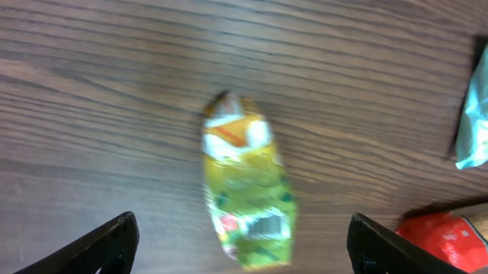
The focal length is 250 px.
* **Euclidean distance to the packet @ column 252, row 205 from fingertips:** 3 in
